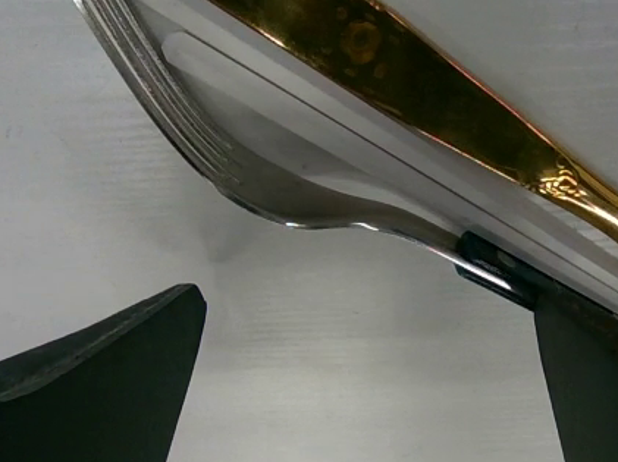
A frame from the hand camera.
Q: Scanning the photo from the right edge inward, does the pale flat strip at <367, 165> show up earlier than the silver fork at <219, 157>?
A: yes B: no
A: A
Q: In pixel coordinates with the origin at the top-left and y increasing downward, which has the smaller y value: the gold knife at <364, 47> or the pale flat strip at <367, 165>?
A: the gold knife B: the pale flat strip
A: A
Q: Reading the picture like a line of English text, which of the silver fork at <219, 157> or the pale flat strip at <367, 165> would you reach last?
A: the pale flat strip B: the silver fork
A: A
